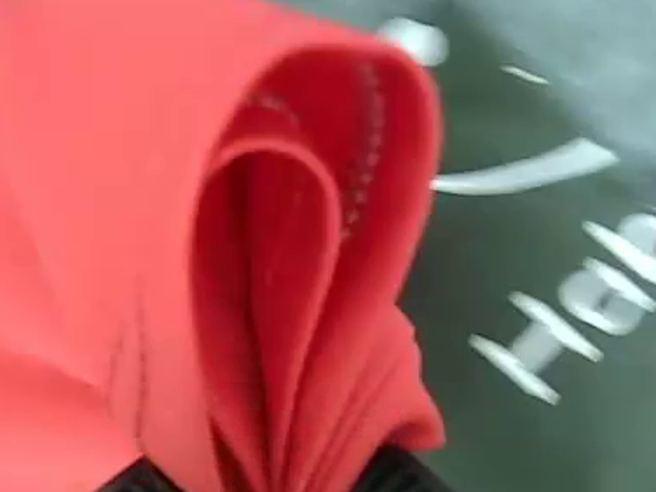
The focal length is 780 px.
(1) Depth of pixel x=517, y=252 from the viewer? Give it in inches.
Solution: Approximately 7.4 in.
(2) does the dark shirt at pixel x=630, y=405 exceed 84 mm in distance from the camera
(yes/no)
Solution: Yes
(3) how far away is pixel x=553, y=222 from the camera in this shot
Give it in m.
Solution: About 0.187 m from the camera.
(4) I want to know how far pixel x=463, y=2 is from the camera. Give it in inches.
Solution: About 8.2 in.
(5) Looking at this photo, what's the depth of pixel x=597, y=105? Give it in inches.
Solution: It's roughly 8.0 in from the lens.
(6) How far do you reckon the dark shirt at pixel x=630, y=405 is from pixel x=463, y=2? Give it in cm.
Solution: I get 11.0 cm.
